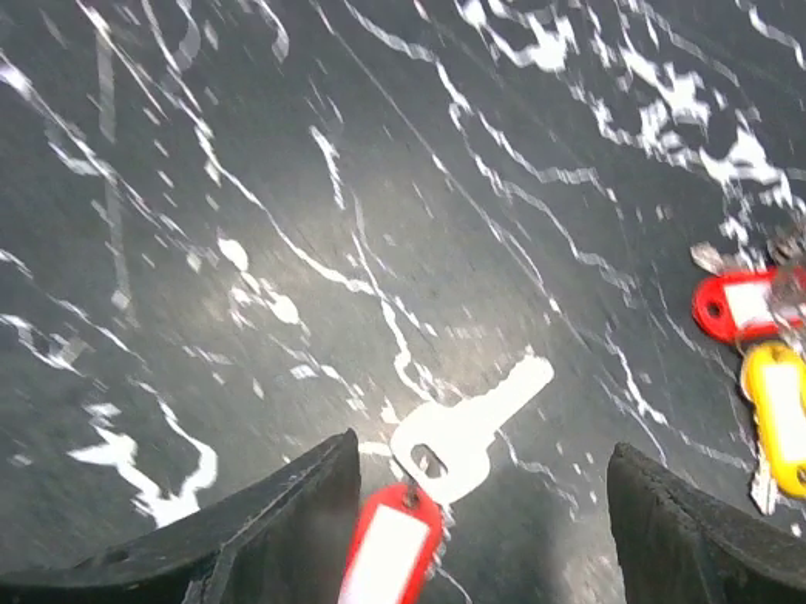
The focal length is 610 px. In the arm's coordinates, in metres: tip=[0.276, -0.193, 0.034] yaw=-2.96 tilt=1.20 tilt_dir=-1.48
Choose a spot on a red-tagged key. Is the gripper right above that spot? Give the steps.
Red-tagged key: pixel (399, 525)
Where the gripper would land: (459, 465)
Error right in the picture ~ -0.016 m
Error up in the picture ~ -0.017 m
Picture right, in the arm's axes = (cos(yaw), sin(yaw)) = (cos(-2.96), sin(-2.96)) = (-0.984, -0.181)
Picture up, in the arm's axes = (-sin(yaw), cos(yaw)) = (0.181, -0.984)
Move = error right * picture right + error up * picture up = -0.016 * (-0.984, -0.181) + (-0.017) * (0.181, -0.984) = (0.013, 0.020) m
Goal = tip + move = (0.276, -0.193) + (0.013, 0.020) = (0.289, -0.173) m
Length of the move = sqrt(0.013**2 + 0.020**2) = 0.024 m
Lined up (within 0.02 m)? 0.024 >= 0.02, so no
